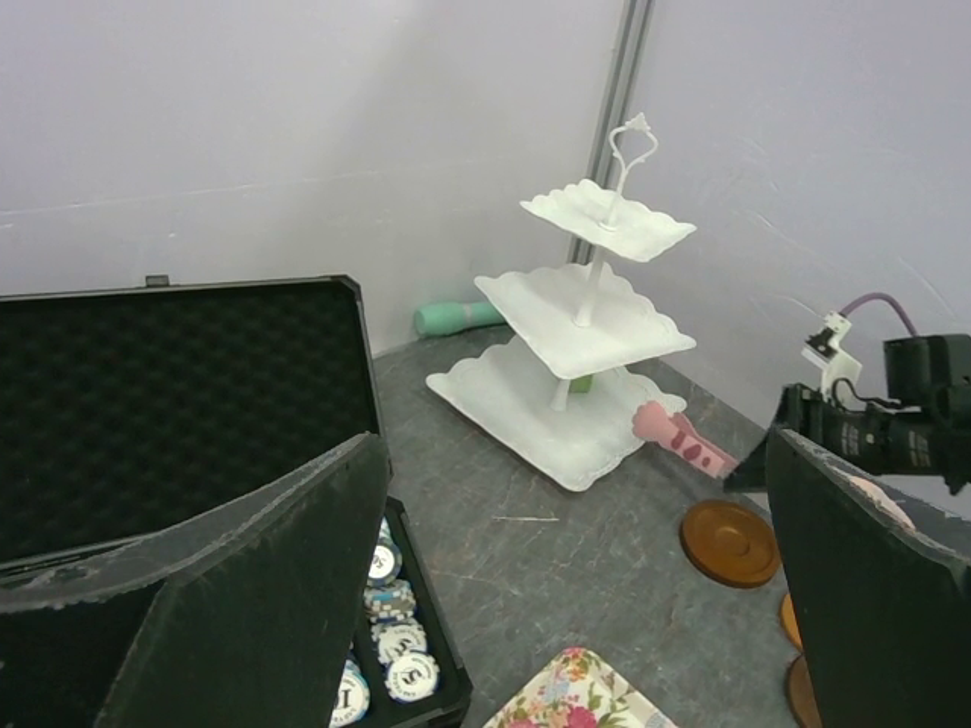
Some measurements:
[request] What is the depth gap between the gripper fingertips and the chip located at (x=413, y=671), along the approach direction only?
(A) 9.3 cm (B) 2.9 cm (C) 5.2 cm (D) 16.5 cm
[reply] (C) 5.2 cm
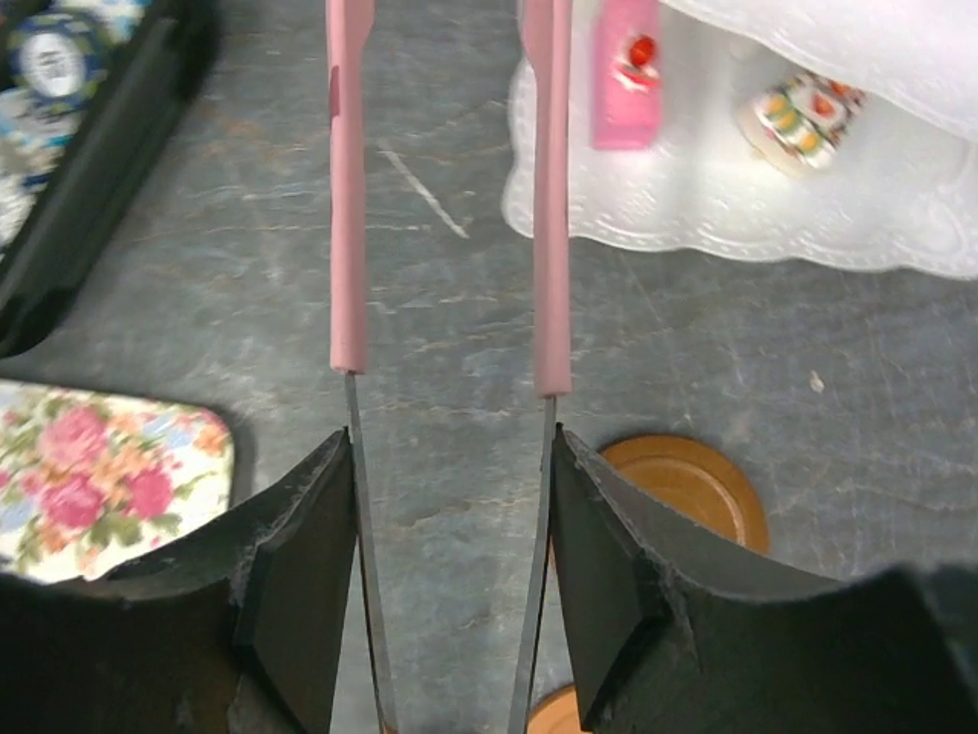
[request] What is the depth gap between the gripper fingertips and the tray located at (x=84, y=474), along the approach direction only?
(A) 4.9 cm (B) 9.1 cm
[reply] (B) 9.1 cm
